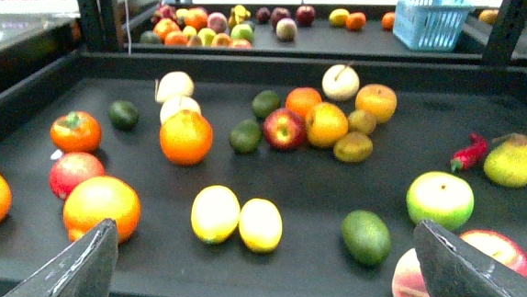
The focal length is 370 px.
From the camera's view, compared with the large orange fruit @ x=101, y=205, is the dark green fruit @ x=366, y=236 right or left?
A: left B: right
B: right

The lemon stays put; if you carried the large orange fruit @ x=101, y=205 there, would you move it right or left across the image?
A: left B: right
B: right

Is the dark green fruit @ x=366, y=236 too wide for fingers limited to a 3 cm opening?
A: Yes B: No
A: Yes

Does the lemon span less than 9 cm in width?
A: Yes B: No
A: Yes

